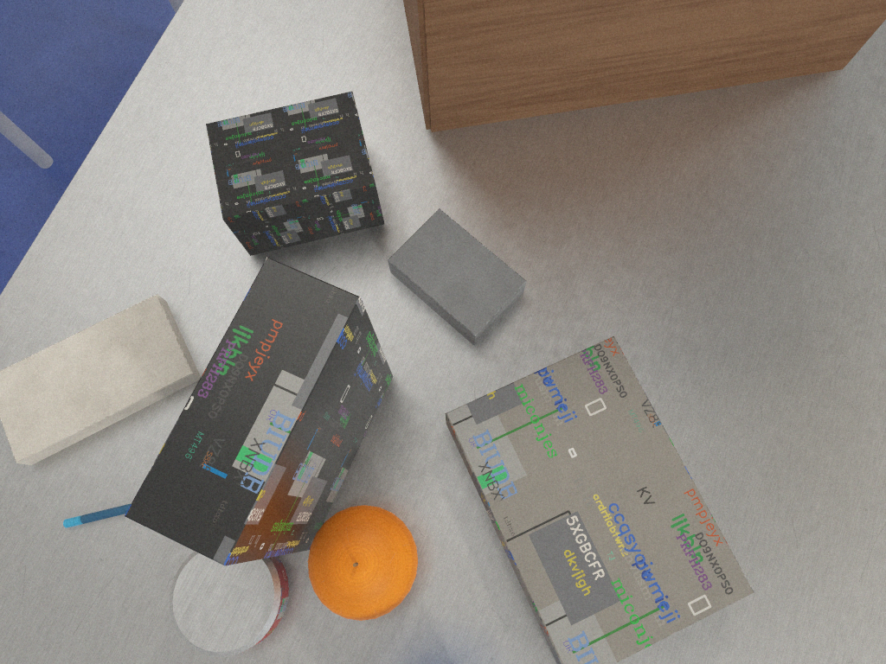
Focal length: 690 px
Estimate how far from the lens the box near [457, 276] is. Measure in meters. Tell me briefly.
Close to 0.589 m.
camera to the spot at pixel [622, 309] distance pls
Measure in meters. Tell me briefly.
Close to 0.613 m.
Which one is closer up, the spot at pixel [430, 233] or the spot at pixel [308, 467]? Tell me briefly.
The closer one is the spot at pixel [308, 467].
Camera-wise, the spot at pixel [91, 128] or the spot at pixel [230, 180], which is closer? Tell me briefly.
The spot at pixel [230, 180] sits closer.
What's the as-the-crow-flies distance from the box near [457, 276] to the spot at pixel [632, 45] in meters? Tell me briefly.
roughly 0.246 m
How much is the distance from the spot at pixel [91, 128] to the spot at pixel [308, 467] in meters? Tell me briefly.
approx 1.217 m
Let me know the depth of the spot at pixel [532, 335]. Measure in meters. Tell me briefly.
Approximately 0.608 m.
